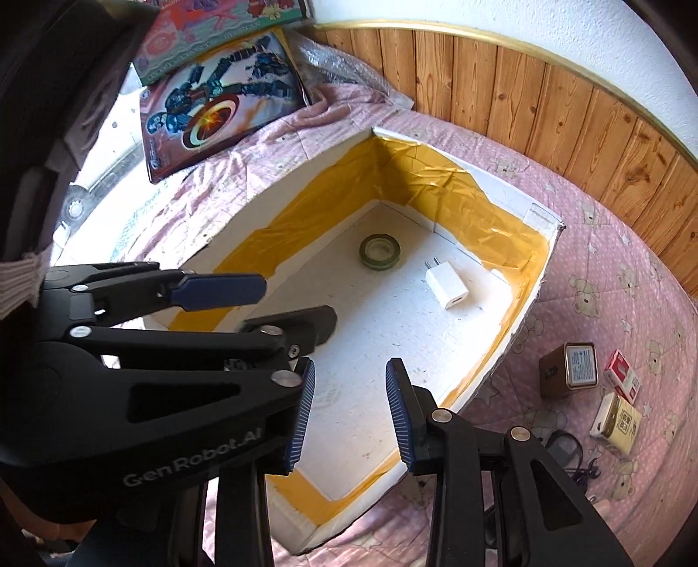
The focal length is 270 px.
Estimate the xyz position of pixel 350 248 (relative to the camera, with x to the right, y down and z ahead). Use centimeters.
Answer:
(0.2, -5.9, 32.7)

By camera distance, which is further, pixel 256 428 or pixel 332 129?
pixel 332 129

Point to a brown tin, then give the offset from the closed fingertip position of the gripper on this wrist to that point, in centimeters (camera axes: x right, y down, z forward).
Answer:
(569, 370), offset (19.9, 3.1, 4.7)

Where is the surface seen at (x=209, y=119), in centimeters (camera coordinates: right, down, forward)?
(-32.9, -41.8, 47.0)

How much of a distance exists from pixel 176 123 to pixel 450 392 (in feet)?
2.519

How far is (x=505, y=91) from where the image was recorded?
321 mm

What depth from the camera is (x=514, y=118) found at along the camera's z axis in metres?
0.355

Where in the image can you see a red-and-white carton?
[622, 380]

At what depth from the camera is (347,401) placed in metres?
0.243

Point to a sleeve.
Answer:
(22, 278)

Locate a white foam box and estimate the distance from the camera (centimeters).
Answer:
[525,304], 14.4 centimeters

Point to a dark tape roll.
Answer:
(380,252)

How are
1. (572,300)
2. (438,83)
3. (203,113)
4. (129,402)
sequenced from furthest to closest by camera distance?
(203,113) → (438,83) → (572,300) → (129,402)

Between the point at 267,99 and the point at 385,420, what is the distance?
65.7 cm

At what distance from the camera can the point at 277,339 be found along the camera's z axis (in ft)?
0.266

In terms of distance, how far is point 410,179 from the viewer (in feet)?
0.922

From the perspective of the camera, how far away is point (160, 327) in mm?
193

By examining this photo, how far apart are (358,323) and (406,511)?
0.198 metres

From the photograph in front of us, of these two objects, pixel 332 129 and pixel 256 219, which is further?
pixel 332 129

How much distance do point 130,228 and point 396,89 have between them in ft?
2.305

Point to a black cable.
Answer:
(576, 445)

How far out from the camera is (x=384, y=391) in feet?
0.796

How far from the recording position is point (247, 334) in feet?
0.256
